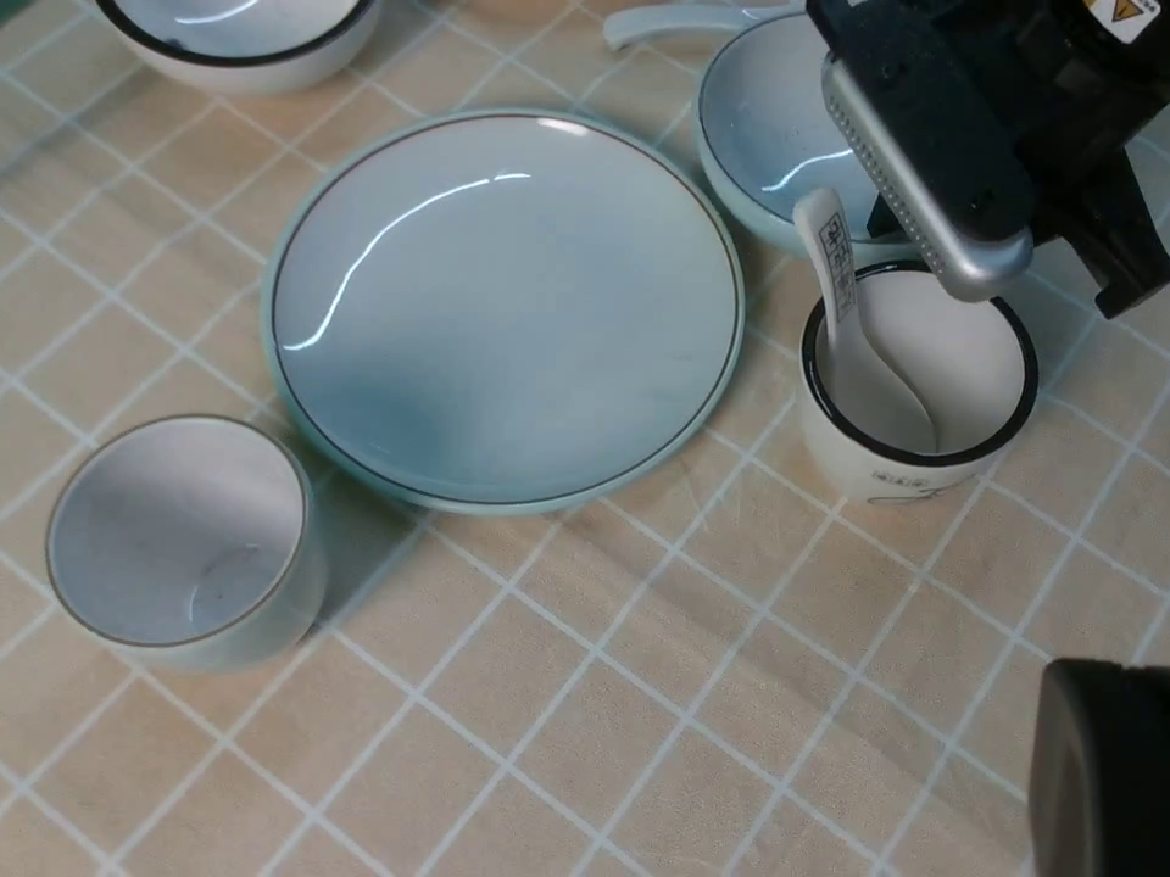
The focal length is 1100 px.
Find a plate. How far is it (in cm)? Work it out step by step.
Location: (502, 302)
Edges: (263, 312), (744, 312)
Size in the image = 744 − 263 = 481 px
Real size ≈ 18.0 cm
Depth = focal length × real size / size in the image = 1100 × 18.0 / 481 = 41.2 cm
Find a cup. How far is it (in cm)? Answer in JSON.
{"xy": [183, 549], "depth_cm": 36.9}
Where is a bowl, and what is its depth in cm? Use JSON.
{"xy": [243, 46], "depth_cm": 45.6}
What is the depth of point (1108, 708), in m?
0.103
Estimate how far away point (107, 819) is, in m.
0.350
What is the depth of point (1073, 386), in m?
0.448
